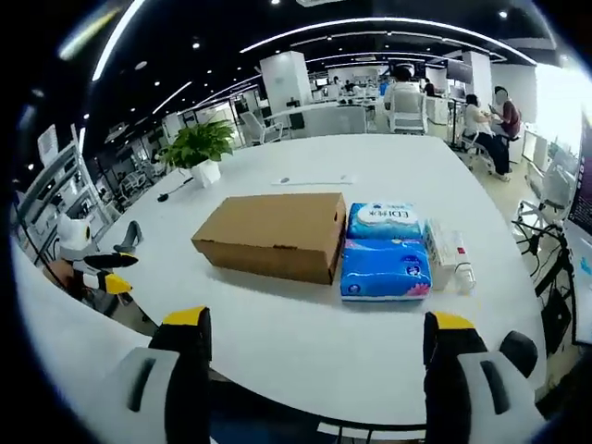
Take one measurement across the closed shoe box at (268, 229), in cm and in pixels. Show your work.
True span ≈ 17.4 cm
Edges: (262, 275), (273, 194)
Apparent span = √((273 - 262)² + (275 - 194)²) = 82 px
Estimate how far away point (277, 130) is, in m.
2.87
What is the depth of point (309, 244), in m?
0.29
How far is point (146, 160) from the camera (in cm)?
336.7
